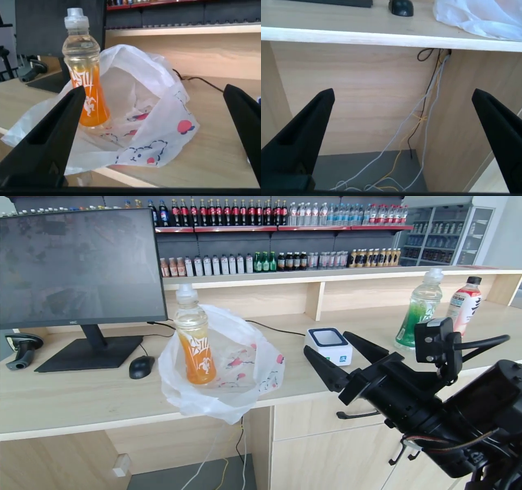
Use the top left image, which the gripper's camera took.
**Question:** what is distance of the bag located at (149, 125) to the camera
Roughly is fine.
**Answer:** Somewhere near 304 mm.

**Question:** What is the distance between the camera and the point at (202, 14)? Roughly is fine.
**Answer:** Estimated at 2037 mm.

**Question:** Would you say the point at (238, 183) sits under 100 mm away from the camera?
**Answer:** no

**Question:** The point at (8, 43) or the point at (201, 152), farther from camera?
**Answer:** The point at (8, 43), it's more distant.

